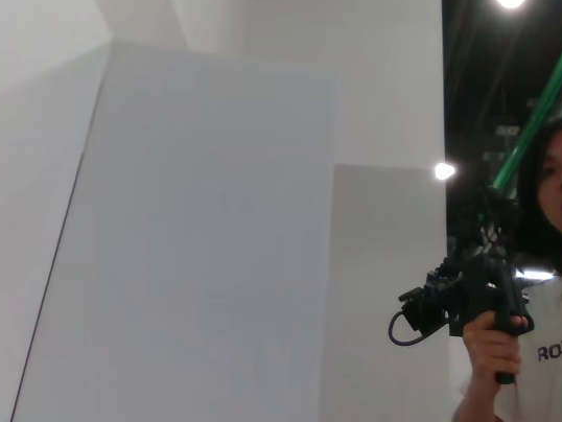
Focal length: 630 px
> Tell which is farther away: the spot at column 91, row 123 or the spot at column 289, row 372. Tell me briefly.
I'd go with the spot at column 91, row 123.
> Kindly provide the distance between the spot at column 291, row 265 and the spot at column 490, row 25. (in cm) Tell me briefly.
Roughly 341.5 cm.
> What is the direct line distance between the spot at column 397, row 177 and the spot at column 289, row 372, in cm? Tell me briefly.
About 129.6 cm apart.
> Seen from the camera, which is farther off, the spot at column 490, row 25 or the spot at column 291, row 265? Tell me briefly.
The spot at column 490, row 25 is farther.
